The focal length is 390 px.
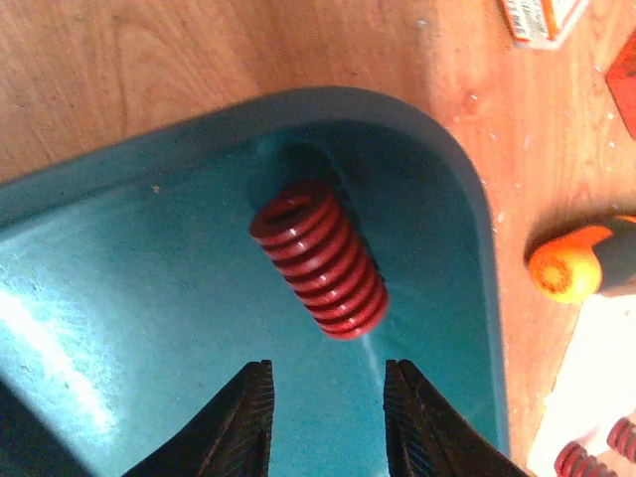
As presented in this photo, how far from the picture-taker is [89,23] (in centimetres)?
10.0

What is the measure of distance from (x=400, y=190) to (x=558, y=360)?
10.02 inches

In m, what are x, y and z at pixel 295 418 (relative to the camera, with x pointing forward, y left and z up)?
(0.175, 0.013, -0.080)

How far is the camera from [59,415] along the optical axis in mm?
125

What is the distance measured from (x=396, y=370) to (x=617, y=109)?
0.752 feet

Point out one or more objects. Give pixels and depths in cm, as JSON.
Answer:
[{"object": "teal tray", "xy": [473, 229], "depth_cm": 9.5}, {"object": "large spring", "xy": [318, 258], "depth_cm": 11.9}]

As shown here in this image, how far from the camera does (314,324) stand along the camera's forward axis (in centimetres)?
16.3

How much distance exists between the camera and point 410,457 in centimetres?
7.2

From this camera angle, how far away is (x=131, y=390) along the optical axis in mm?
133

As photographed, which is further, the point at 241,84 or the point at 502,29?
the point at 502,29

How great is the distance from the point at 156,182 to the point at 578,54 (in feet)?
0.677

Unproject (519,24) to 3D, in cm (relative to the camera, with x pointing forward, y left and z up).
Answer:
(15.6, -7.9, 8.9)

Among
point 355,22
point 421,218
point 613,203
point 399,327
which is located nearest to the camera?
point 421,218

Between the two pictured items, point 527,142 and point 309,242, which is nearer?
point 309,242

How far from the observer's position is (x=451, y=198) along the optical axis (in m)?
0.092

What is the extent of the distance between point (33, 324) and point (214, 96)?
8.7 centimetres

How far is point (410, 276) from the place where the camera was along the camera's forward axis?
0.128 meters

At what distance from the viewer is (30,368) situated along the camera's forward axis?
0.116 meters
